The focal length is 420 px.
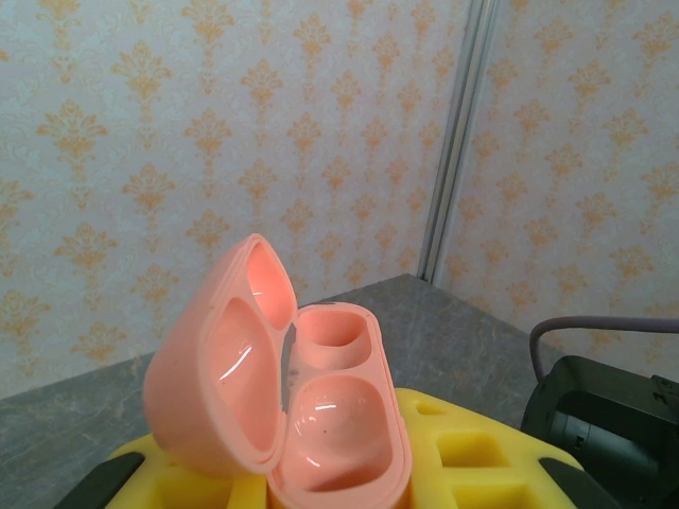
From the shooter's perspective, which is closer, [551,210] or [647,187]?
[647,187]

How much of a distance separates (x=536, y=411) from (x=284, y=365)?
0.230m

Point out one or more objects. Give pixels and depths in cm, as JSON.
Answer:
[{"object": "salmon charging case", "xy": [318, 424], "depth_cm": 7.0}]

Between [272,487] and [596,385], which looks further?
[596,385]

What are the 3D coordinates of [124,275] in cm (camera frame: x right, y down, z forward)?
(-24.9, 2.3, 49.4)

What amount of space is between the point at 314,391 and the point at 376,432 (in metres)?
0.013

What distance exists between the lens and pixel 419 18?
0.649m

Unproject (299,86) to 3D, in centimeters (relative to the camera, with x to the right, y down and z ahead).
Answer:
(-4.6, -22.7, 55.7)

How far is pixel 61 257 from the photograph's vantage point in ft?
1.449

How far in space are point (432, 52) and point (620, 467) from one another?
0.660m

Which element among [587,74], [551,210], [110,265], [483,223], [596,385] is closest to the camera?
[596,385]

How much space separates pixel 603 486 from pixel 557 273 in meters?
0.563

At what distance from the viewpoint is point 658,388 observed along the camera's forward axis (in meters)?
0.226

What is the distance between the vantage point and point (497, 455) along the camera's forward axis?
0.064m

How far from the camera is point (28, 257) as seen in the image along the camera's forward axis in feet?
1.384

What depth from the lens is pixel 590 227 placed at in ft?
2.167

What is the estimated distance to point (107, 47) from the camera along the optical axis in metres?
0.402

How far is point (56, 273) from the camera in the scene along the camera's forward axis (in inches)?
17.51
